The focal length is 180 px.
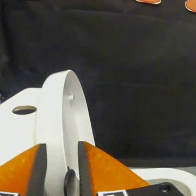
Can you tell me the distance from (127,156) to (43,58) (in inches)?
34.90

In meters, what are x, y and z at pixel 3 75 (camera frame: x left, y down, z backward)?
(0.584, -0.150, -1.019)

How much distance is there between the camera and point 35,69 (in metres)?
0.971

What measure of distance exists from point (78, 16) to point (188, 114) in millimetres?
906

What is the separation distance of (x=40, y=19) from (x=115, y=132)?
33.56 inches

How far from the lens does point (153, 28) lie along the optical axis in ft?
2.759

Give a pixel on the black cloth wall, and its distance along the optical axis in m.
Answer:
(150, 76), 0.937 m

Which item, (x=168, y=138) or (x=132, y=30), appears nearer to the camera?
(x=132, y=30)

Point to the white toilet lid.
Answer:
(63, 115)

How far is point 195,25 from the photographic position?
834mm

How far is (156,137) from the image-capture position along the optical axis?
109.6 centimetres

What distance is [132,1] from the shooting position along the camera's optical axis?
78.7 centimetres

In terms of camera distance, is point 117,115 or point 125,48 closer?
point 125,48

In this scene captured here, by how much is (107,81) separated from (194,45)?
54.0cm

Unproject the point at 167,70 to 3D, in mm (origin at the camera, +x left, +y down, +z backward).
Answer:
(-376, -155, -922)

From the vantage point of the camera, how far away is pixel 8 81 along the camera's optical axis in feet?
3.438

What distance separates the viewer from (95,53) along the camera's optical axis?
0.899 m

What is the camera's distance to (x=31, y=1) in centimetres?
81.7
